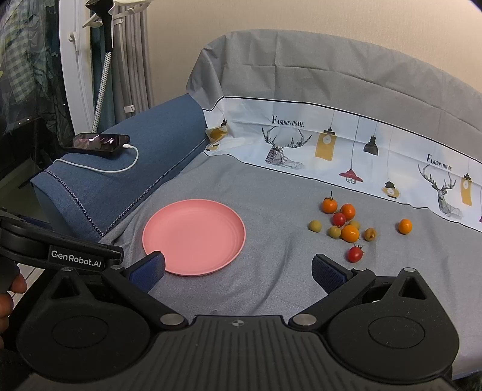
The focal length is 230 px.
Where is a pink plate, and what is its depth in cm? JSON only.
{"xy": [198, 235], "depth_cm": 44.2}
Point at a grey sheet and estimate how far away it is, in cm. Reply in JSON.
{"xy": [270, 278], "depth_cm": 37.3}
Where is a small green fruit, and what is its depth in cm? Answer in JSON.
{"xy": [315, 226], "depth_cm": 46.7}
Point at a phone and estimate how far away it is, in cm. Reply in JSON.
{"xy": [101, 144], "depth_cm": 40.5}
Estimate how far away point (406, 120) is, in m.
0.59
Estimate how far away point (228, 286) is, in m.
0.36
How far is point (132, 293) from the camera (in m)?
0.07
